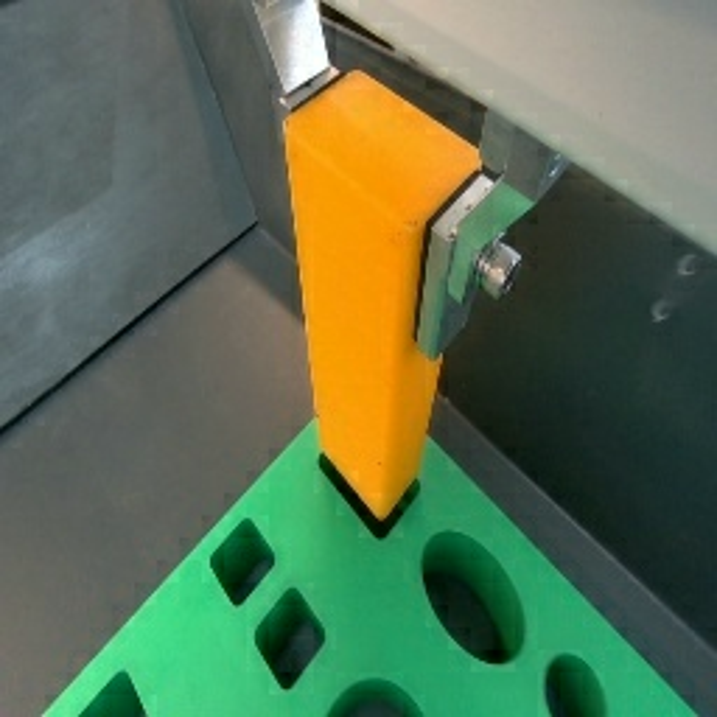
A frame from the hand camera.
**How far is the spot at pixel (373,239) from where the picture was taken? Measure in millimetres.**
116 mm

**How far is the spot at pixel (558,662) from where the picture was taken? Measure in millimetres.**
208 mm

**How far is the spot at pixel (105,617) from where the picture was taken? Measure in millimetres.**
264 mm

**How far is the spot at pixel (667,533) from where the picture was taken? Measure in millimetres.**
241 mm

